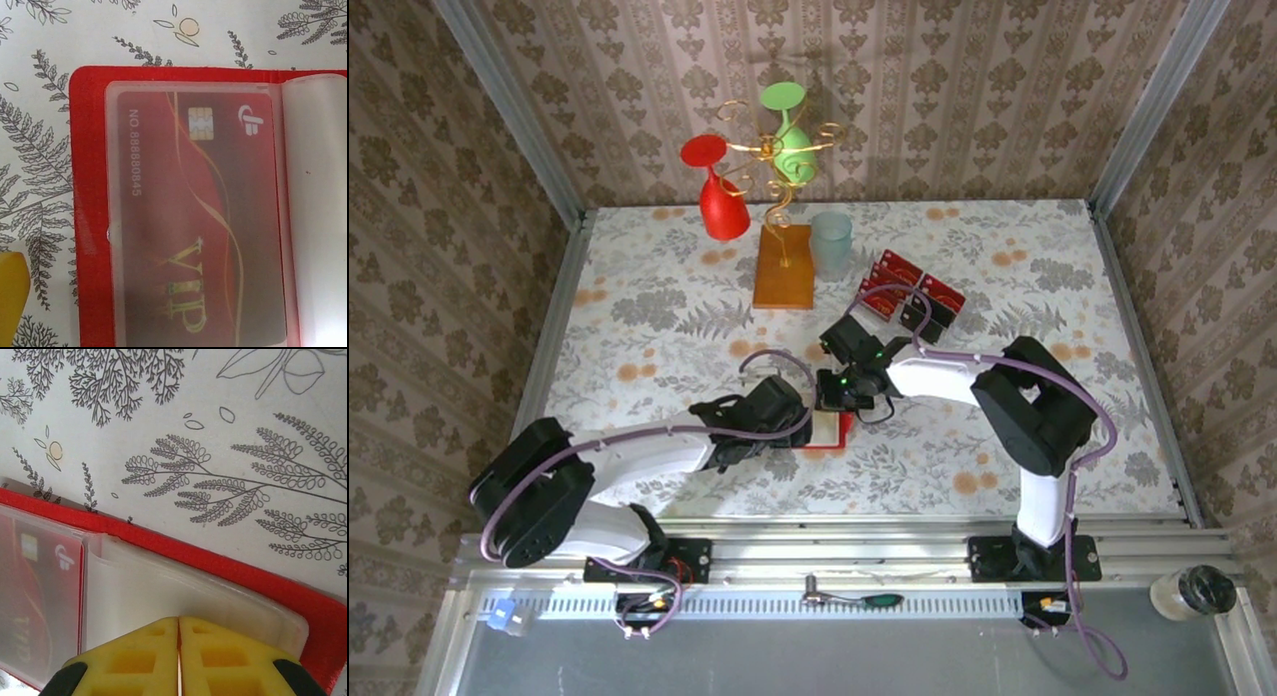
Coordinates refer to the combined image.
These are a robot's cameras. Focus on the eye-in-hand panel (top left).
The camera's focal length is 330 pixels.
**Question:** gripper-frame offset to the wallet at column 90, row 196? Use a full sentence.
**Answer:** In the tool frame, the wallet at column 90, row 196 is offset from the fingertips by 1.2 in to the left, 0.5 in up and 0.6 in forward.

